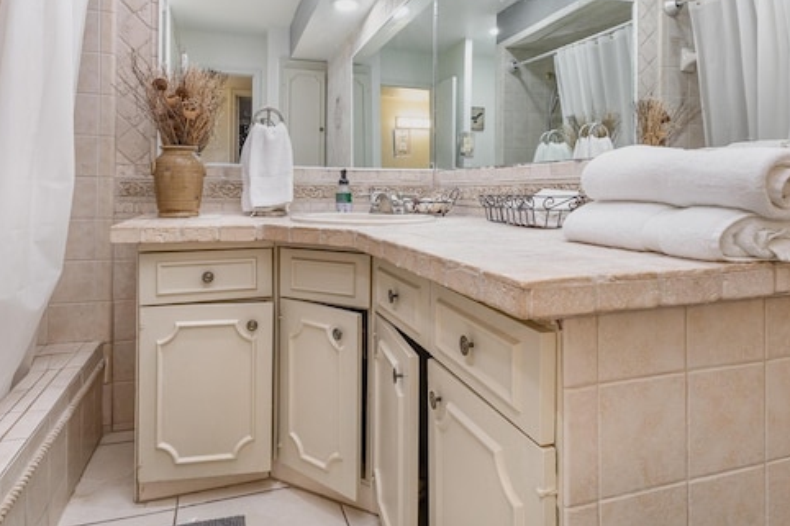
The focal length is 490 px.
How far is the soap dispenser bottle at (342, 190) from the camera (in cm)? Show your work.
Endpoints: (344, 168), (343, 212)
True span ≈ 17.3 cm
Span in pixels = sqrt((344 - 343)^2 + (212 - 168)^2) = 44 px
Depth = focal length * true span / span in pixels = 490 * 17.3 / 44 = 192.7 cm
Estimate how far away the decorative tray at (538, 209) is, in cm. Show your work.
Endpoints: (479, 201), (585, 201)
True span ≈ 26.7 cm
Span in pixels = 585 - 479 = 106 px
Depth = focal length * true span / span in pixels = 490 * 26.7 / 106 = 123.4 cm
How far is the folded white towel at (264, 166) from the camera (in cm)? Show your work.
Endpoints: (266, 123), (266, 210)
True span ≈ 31.7 cm
Span in pixels = 210 - 123 = 87 px
Depth = focal length * true span / span in pixels = 490 * 31.7 / 87 = 178.5 cm
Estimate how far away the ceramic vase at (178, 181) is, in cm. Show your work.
Endpoints: (178, 146), (178, 217)
True span ≈ 23.9 cm
Span in pixels = 217 - 146 = 71 px
Depth = focal length * true span / span in pixels = 490 * 23.9 / 71 = 164.9 cm
